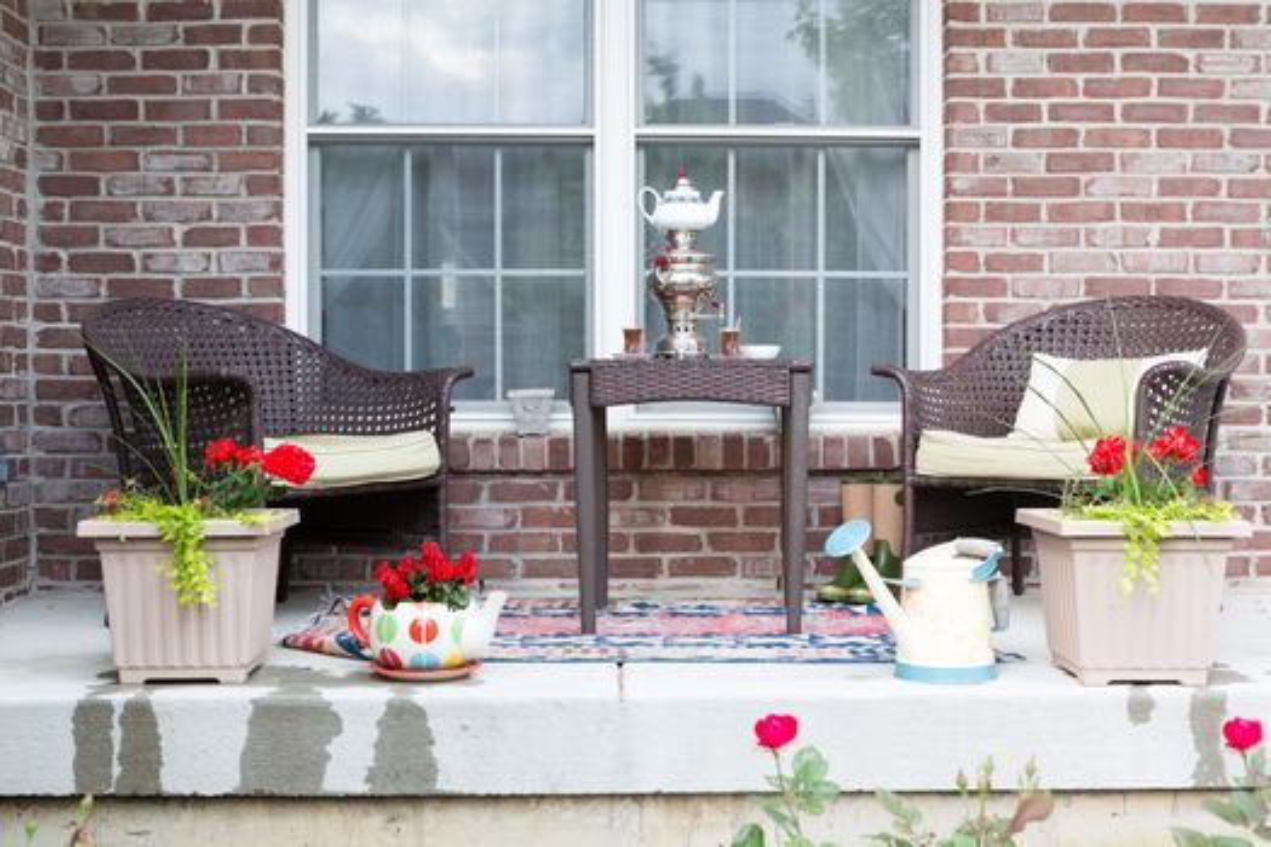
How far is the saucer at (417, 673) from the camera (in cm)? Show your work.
Endpoints: (370, 670), (477, 670)
Real span ~ 18.6 cm
Span in pixels = 477 - 370 = 107 px
Focal length ~ 1640 px
Distance = focal length * real span / span in pixels = 1640 * 18.6 / 107 = 285.1 cm
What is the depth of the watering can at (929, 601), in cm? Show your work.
Endpoints: (825, 552), (1003, 552)
Real span ~ 31.8 cm
Span in pixels = 1003 - 825 = 178 px
Distance = focal length * real span / span in pixels = 1640 * 31.8 / 178 = 293.0 cm
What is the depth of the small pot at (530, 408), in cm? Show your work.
Endpoints: (507, 397), (554, 397)
Real span ~ 13.1 cm
Span in pixels = 554 - 507 = 47 px
Distance = focal length * real span / span in pixels = 1640 * 13.1 / 47 = 457.1 cm
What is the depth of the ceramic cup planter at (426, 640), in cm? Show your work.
Endpoints: (348, 629), (498, 623)
Real span ~ 26.1 cm
Span in pixels = sqrt((498 - 348)**2 + (629 - 623)**2) = 150 px
Distance = focal length * real span / span in pixels = 1640 * 26.1 / 150 = 285.4 cm
